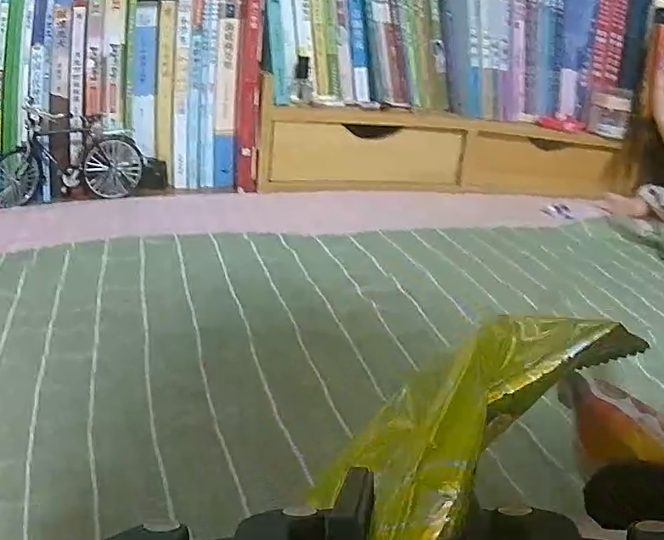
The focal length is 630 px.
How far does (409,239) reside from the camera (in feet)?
1.818

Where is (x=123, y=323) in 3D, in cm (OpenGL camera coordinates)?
(-12.8, -3.1, -37.4)

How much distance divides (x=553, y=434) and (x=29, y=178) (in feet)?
1.847

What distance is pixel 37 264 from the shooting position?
452 millimetres

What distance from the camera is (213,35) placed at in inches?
25.74

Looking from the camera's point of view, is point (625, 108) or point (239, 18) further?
point (625, 108)

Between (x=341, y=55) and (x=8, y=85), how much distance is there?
1.257ft

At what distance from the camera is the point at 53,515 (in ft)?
0.732

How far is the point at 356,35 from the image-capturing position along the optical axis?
0.728 m

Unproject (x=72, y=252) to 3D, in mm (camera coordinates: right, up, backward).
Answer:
(-209, 17, -482)

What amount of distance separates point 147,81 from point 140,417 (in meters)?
0.476

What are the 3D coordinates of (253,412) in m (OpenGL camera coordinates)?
(-0.039, -0.068, -0.301)

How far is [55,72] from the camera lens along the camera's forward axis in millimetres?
605

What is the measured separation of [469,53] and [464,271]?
0.361 m

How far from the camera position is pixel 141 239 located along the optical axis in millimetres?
511

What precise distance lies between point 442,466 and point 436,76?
72.4cm

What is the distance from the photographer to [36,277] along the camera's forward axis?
43.1cm

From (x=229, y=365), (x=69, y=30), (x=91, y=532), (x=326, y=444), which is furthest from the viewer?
(x=69, y=30)

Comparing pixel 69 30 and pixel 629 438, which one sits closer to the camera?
pixel 629 438

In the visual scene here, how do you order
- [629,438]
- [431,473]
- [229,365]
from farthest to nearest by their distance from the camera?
[229,365]
[629,438]
[431,473]

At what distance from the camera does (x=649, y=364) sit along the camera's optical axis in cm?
36.7

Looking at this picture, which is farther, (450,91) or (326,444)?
(450,91)

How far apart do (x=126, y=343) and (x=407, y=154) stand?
0.466 meters
